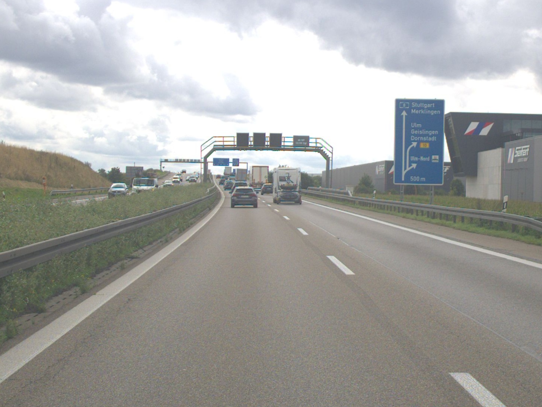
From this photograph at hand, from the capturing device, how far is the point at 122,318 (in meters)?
15.0

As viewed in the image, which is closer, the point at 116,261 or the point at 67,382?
the point at 67,382

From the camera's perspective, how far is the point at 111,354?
38.5ft

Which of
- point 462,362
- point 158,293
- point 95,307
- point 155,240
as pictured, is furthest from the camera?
point 155,240

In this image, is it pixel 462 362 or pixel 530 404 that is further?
pixel 462 362

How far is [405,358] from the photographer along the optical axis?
11.5 m

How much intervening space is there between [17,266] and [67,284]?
10.6ft

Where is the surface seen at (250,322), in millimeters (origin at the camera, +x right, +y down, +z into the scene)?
(-235, 1330, 14381)

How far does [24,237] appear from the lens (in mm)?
16790

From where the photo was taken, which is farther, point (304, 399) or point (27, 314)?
point (27, 314)

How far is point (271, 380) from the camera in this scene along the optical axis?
33.5 feet

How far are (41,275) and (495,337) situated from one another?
6.22m

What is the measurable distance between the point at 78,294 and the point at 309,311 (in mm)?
4261

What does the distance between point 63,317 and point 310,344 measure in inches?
144

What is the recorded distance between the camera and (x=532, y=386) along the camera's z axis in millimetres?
9946

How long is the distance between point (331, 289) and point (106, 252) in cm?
525

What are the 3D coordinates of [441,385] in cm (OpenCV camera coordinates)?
(133, 141, 996)

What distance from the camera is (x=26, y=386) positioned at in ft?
32.4

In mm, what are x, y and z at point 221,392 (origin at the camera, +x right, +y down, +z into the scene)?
(-367, 1403, 9569)

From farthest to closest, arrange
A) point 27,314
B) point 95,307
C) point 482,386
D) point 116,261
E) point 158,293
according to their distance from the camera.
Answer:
point 116,261 → point 158,293 → point 95,307 → point 27,314 → point 482,386

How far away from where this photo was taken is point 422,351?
39.1ft

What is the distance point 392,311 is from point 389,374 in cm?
531

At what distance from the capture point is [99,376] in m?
10.3
